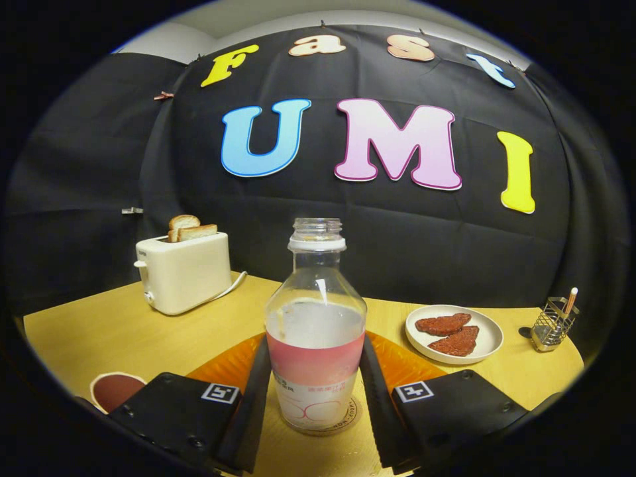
Question: Can you tell me whether the cream toaster at (183, 272) or the orange round mat at (220, 364) is closer to the camera?
Answer: The orange round mat.

Question: distance the point at (334, 279) and the white plate at (485, 331)
Measure in cm.
Answer: Roughly 40.0 cm.

Question: Is the point at (200, 103) more than 40 cm from where the picture was taken?
Answer: Yes.

